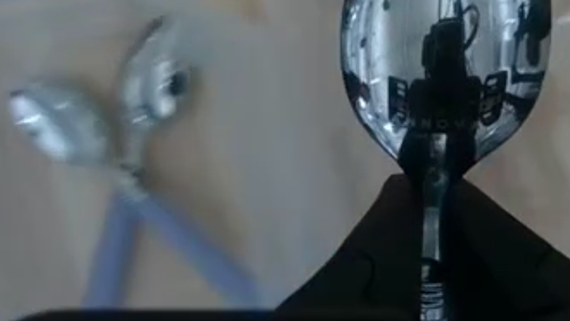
Please report the distance between the lens and the point at [113, 223]. Roughly is fine.
Approx. 11 inches.

Please report the distance between the lens and the point at [405, 144]. Roughly is fine.
Approx. 4 inches.

Please report the distance between the lens and the point at [557, 68]. Roughly is fine.
Approx. 8 inches.

Please report the distance between the lens and the point at [168, 166]. Roughly is fine.
Approx. 11 inches.

